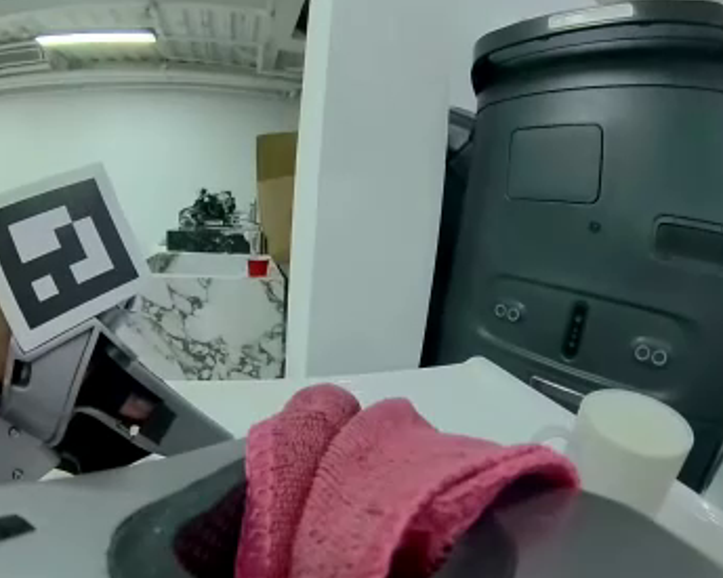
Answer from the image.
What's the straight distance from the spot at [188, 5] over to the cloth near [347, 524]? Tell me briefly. I'd say 358 cm.
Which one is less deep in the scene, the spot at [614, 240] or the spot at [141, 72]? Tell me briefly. It's the spot at [614, 240].
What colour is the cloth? Pink
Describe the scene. A knitted cloth is draped over a dark grey surface in the foreground, with a pale mug beside it. Behind are a pillar, a large dark machine-like object and a marble-patterned block or counter with a small cup on it. A tilted square marker with a black-and-white pattern is on the left.
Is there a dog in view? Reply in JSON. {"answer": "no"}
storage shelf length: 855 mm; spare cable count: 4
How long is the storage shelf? 855 mm
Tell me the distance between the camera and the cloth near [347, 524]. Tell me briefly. Depth: 6 cm.
